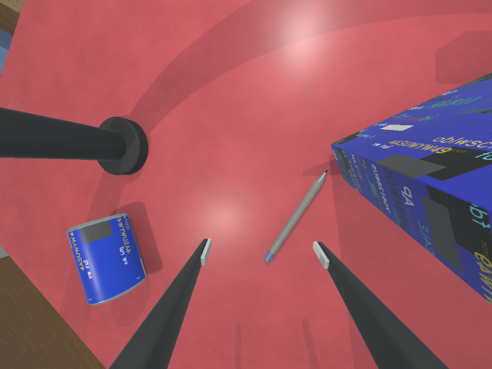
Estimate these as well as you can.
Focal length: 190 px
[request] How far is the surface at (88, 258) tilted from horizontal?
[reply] 17°.
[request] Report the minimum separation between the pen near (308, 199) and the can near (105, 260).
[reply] 18.7 centimetres.
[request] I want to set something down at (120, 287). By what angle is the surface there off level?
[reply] 56°.
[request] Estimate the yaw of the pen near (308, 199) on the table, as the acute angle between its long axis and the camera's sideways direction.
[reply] 59°.
